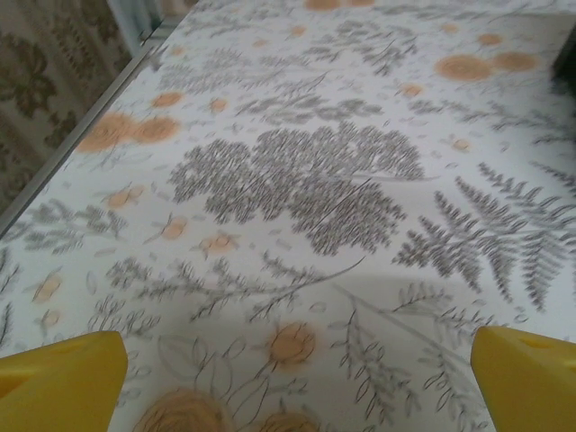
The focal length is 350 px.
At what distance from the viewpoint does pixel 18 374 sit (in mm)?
71

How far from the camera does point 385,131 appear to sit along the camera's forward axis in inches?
9.18

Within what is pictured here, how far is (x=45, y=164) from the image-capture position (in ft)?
1.04

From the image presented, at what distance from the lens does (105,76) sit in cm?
39.2

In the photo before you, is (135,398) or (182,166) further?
(182,166)

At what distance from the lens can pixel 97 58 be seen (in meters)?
0.38

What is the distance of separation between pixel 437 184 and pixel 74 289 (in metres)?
0.20

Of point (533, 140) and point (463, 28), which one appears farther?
point (463, 28)

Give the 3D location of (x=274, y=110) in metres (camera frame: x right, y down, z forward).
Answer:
(-0.013, -0.079, 0.259)

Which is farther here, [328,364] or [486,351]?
[328,364]

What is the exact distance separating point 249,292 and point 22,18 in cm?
31.7

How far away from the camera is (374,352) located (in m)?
0.15

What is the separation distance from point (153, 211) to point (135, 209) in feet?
0.04

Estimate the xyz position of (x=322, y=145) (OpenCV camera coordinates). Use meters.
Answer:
(0.021, -0.047, 0.230)

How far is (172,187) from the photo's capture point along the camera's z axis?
21.8 cm

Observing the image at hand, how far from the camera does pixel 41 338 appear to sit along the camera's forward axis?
0.16 metres

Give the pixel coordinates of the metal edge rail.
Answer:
[81, 135]

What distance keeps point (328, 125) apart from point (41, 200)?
7.58 inches
